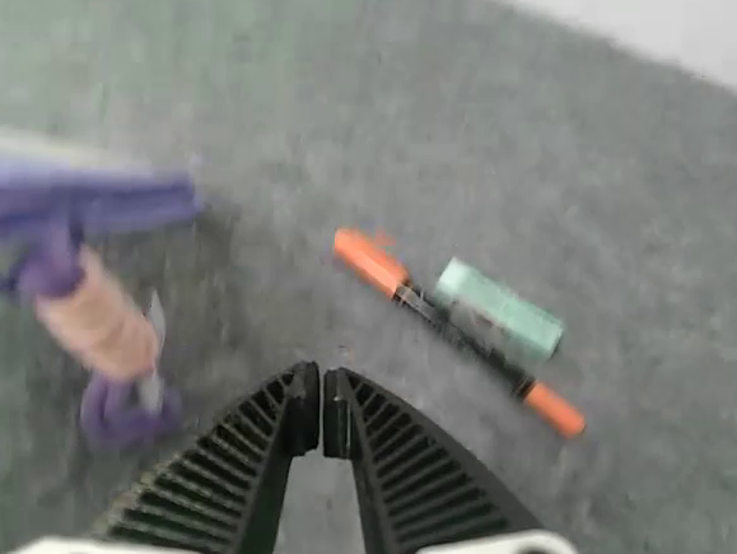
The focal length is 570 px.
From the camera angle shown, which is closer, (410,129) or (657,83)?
(410,129)

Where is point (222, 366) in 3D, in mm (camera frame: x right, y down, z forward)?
(-64, 39, 253)

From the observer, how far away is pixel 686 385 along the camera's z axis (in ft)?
0.897

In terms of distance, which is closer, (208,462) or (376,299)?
(208,462)

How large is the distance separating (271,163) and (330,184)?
0.035m

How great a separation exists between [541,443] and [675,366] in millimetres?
82

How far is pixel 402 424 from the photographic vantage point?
10.9 cm

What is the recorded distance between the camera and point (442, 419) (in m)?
0.252

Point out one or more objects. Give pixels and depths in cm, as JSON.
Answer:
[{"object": "eraser", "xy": [500, 307], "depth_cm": 26.8}]

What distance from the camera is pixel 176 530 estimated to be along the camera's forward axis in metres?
0.080

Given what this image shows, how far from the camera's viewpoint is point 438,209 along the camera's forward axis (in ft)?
1.017

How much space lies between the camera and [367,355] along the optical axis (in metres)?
0.263

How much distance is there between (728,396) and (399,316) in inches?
6.29

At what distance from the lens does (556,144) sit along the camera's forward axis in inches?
13.53

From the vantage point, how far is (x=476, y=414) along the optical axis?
255mm

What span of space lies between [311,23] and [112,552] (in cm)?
36.8

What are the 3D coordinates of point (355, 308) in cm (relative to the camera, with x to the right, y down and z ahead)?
(-0.6, 1.5, 27.5)

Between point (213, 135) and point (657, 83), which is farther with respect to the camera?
point (657, 83)
